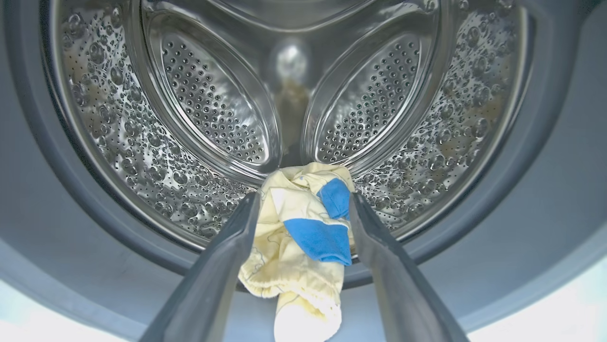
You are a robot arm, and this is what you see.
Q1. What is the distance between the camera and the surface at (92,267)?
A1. 5.9 inches.

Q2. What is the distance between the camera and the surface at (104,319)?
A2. 5.4 inches.

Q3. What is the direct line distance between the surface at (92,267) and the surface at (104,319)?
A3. 1.4 inches.

